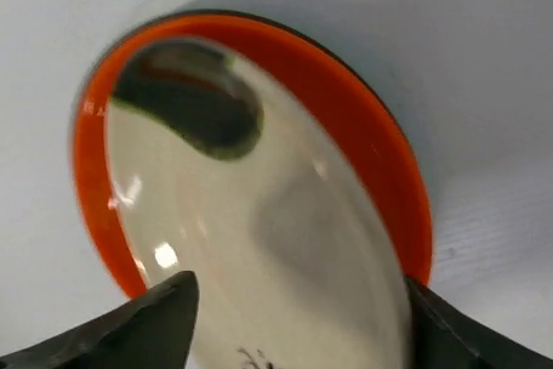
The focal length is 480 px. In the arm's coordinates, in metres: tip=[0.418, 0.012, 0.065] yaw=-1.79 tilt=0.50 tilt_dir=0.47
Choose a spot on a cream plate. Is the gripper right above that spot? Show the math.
Cream plate: at (302, 339)
Where the gripper would land: (285, 285)
Offset right in the image ≈ 0.008 m
Offset up in the image ≈ -0.016 m
Image right, in the arm's axes = (cos(yaw), sin(yaw)) = (cos(-1.79), sin(-1.79)) = (-0.217, -0.976)
Image up, in the arm's axes = (-sin(yaw), cos(yaw)) = (0.976, -0.217)
Move = offset right * image right + offset up * image up = 0.008 * (-0.217, -0.976) + (-0.016) * (0.976, -0.217) = (-0.017, -0.004) m
Goal = tip + move = (0.418, 0.012) + (-0.017, -0.004) = (0.401, 0.008) m
Length of the move = sqrt((-0.017)^2 + (-0.004)^2) = 0.017 m
Lined up (within 0.02 m)? 0.017 < 0.02, so yes
